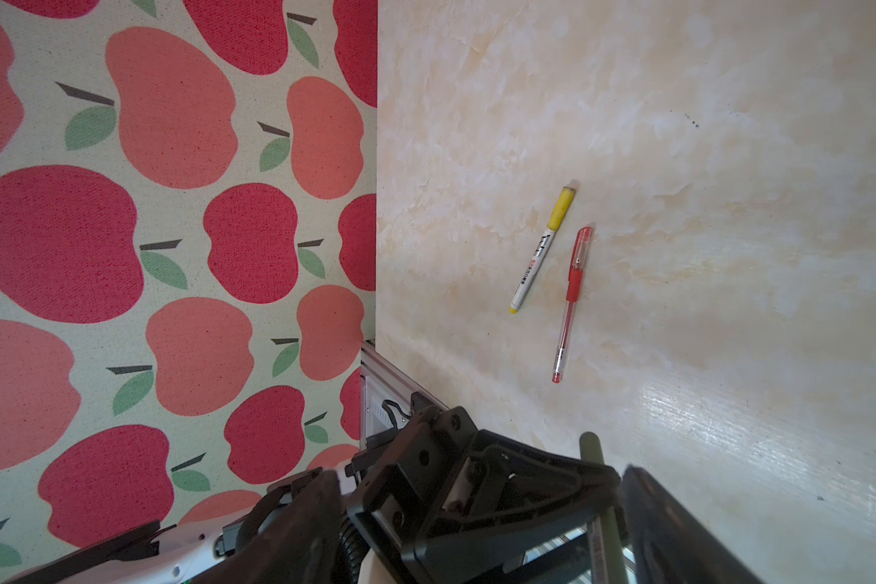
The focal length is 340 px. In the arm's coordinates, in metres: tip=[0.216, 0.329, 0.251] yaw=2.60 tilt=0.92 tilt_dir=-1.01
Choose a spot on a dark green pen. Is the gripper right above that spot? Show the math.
Dark green pen: at (604, 530)
Spot straight below the gripper: (723, 342)
Error right in the picture ≈ 0.011 m (measured parallel to the ground, though from here the point appears left of the landing spot)
Error up in the picture ≈ -0.031 m
Picture right, in the arm's axes = (cos(yaw), sin(yaw)) = (cos(2.60), sin(2.60)) = (-0.857, 0.516)
Picture up, in the arm's axes = (-sin(yaw), cos(yaw)) = (-0.516, -0.857)
Move = error right × picture right + error up × picture up = 0.011 × (-0.857, 0.516) + (-0.031) × (-0.516, -0.857) = (0.007, 0.032) m
New position = tip + move = (0.216, 0.329) + (0.007, 0.032) = (0.223, 0.361) m
Distance to move = √(0.007² + 0.032²) = 0.033 m
Lined up (within 0.02 m)? 0.033 ≥ 0.02, so no
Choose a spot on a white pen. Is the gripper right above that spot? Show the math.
White pen: at (535, 266)
Spot straight below the gripper: (723, 342)
Error right in the picture ≈ -0.166 m
Error up in the picture ≈ 0.049 m
Picture right, in the arm's axes = (cos(yaw), sin(yaw)) = (cos(2.60), sin(2.60)) = (-0.857, 0.516)
Picture up, in the arm's axes = (-sin(yaw), cos(yaw)) = (-0.516, -0.857)
Move = error right × picture right + error up × picture up = -0.166 × (-0.857, 0.516) + 0.049 × (-0.516, -0.857) = (0.117, -0.128) m
New position = tip + move = (0.216, 0.329) + (0.117, -0.128) = (0.333, 0.201) m
Distance to move = √(0.117² + (-0.128)²) = 0.173 m
Lined up (within 0.02 m)? 0.173 ≥ 0.02, so no
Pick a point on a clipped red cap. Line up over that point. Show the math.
Clipped red cap: at (581, 246)
Spot straight below the gripper: (723, 342)
Error right in the picture ≈ -0.113 m
Error up in the picture ≈ 0.067 m
Picture right, in the arm's axes = (cos(yaw), sin(yaw)) = (cos(2.60), sin(2.60)) = (-0.857, 0.516)
Picture up, in the arm's axes = (-sin(yaw), cos(yaw)) = (-0.516, -0.857)
Move = error right × picture right + error up × picture up = -0.113 × (-0.857, 0.516) + 0.067 × (-0.516, -0.857) = (0.062, -0.116) m
New position = tip + move = (0.216, 0.329) + (0.062, -0.116) = (0.278, 0.213) m
Distance to move = √(0.062² + (-0.116)²) = 0.132 m
Lined up already (within 0.02 m)? 0.132 ≥ 0.02, so no
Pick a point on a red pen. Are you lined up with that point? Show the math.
Red pen: at (565, 328)
Spot straight below the gripper: (723, 342)
Error right in the picture ≈ -0.131 m
Error up in the picture ≈ -0.009 m (measured parallel to the ground, though from here the point appears above the landing spot)
Picture right, in the arm's axes = (cos(yaw), sin(yaw)) = (cos(2.60), sin(2.60)) = (-0.857, 0.516)
Picture up, in the arm's axes = (-sin(yaw), cos(yaw)) = (-0.516, -0.857)
Move = error right × picture right + error up × picture up = -0.131 × (-0.857, 0.516) + (-0.009) × (-0.516, -0.857) = (0.117, -0.060) m
New position = tip + move = (0.216, 0.329) + (0.117, -0.060) = (0.333, 0.269) m
Distance to move = √(0.117² + (-0.060)²) = 0.131 m
Lined up (within 0.02 m)? 0.131 ≥ 0.02, so no
